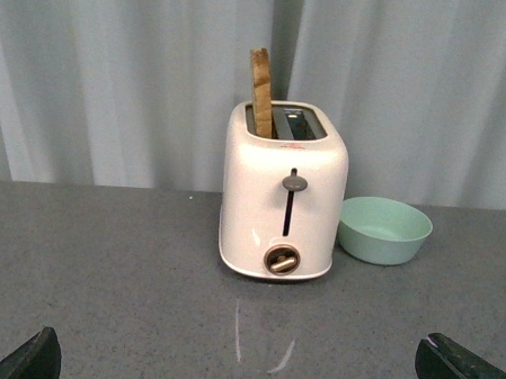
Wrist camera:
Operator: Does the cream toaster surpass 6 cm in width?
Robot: Yes
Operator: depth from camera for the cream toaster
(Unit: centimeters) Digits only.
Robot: 44
